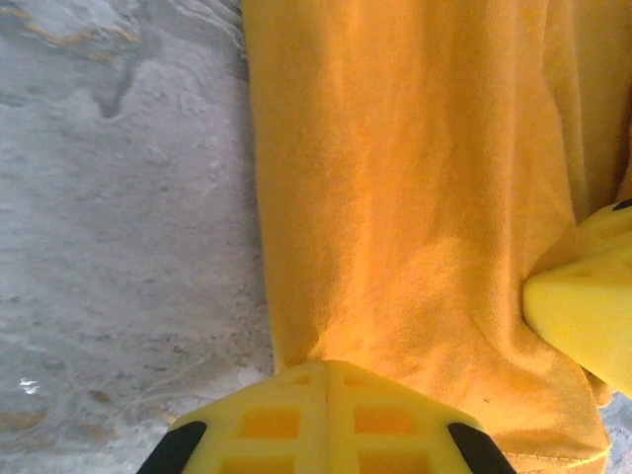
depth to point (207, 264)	9.0 cm.
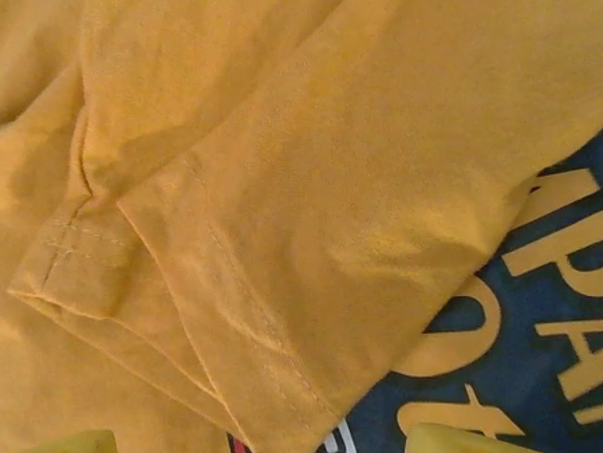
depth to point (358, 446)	12.3 cm.
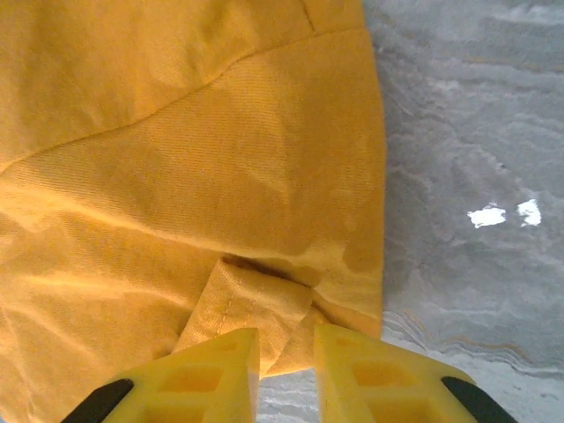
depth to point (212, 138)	9.0 cm.
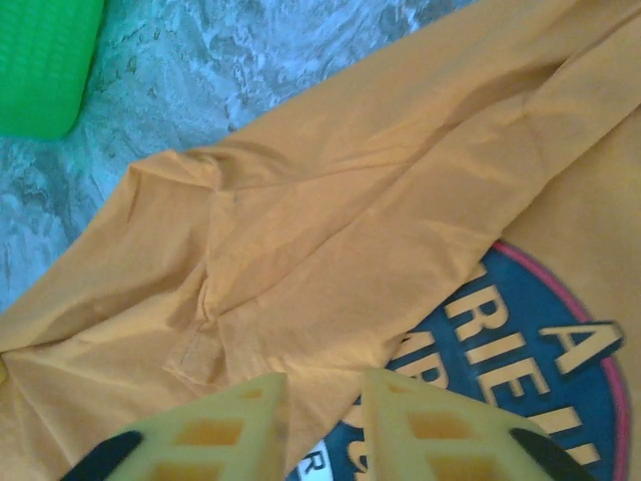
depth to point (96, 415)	23.0 cm.
